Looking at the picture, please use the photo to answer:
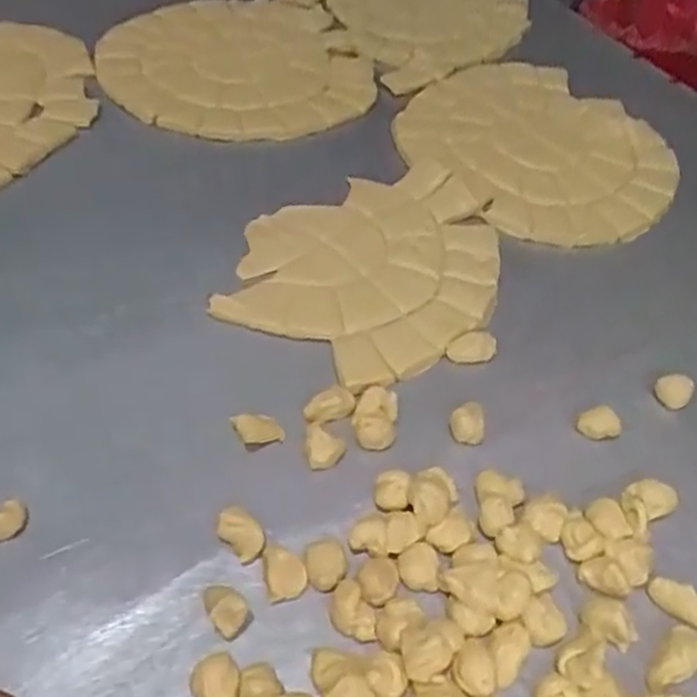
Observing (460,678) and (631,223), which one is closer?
(460,678)

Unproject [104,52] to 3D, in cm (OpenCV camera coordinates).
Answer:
(-30.0, -36.3, 92.8)

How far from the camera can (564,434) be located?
593mm

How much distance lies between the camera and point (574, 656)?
1.529 feet

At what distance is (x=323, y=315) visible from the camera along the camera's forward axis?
66.3 cm

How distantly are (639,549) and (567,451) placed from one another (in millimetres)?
95

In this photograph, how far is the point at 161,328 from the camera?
648mm

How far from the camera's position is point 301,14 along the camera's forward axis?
1041mm

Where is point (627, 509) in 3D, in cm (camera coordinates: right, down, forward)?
(20.2, 11.6, 53.2)

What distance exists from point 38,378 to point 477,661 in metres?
0.402

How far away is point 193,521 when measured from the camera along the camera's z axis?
1.708 ft

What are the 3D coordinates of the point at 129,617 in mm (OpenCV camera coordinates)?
(-141, 174, 475)

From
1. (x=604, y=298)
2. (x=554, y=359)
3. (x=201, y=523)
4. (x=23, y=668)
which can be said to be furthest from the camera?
(x=604, y=298)

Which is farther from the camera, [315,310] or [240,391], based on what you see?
[315,310]

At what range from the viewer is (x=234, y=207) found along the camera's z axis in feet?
2.588

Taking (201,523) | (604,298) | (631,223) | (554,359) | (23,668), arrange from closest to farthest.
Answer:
(23,668) → (201,523) → (554,359) → (604,298) → (631,223)

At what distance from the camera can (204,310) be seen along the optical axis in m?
0.646

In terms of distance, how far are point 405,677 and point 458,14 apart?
89.0 centimetres

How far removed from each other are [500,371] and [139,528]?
31.3 centimetres

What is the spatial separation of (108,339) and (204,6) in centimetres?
59.5

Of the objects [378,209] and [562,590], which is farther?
[378,209]

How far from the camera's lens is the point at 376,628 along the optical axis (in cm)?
47.0

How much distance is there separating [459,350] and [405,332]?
5.0 cm
